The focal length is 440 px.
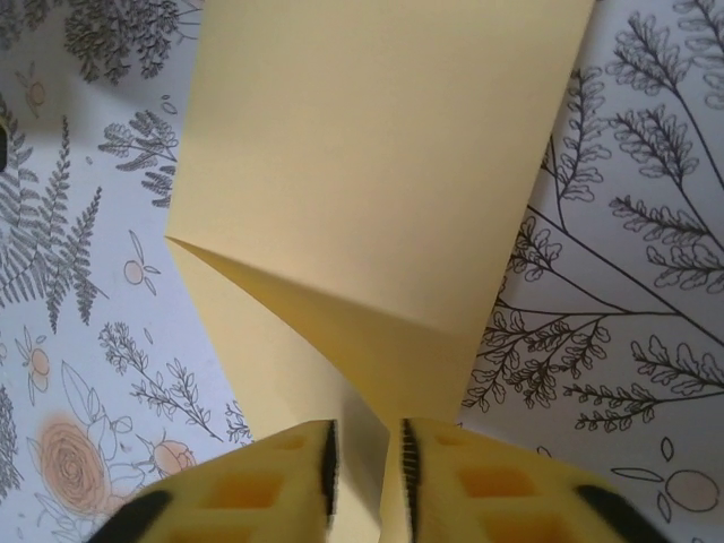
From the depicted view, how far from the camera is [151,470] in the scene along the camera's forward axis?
0.15 m

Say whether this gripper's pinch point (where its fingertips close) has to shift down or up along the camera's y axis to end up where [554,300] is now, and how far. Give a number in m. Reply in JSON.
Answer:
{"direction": "up", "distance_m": 0.029}

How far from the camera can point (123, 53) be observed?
0.14 metres

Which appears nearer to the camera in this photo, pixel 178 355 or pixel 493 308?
pixel 493 308

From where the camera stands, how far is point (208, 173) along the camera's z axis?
12.7 centimetres

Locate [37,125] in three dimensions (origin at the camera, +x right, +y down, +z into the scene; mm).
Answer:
(-116, -52, 155)

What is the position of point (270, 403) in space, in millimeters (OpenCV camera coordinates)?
(-27, 38, 128)

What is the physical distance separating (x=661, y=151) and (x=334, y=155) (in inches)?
2.77

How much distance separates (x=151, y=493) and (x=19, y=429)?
170mm

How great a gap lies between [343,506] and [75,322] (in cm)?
11.6

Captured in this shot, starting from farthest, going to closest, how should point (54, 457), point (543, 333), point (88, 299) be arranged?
point (54, 457), point (88, 299), point (543, 333)

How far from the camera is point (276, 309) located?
12.3 centimetres

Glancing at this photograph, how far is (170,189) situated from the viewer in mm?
134

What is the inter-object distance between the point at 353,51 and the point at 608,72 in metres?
0.06

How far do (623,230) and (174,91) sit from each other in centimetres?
12.4

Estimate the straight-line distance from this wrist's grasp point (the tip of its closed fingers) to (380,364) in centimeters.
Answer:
2.2

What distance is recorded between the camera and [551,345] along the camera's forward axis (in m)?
0.10

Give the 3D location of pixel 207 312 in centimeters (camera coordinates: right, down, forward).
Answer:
(-4.8, 1.3, 13.4)

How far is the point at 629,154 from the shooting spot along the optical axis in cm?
8.7

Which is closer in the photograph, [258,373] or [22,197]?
[258,373]

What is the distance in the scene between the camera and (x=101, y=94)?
0.14 m

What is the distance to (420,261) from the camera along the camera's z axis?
0.10 metres

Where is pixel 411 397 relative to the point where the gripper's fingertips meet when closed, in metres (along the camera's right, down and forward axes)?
(0.010, -0.004, 0.017)

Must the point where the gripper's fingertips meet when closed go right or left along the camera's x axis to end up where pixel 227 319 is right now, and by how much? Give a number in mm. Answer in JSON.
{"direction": "left", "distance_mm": 42}

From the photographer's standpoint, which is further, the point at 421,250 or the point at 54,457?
the point at 54,457

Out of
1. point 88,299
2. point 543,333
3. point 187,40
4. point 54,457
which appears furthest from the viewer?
point 54,457

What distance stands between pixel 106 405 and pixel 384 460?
108 mm
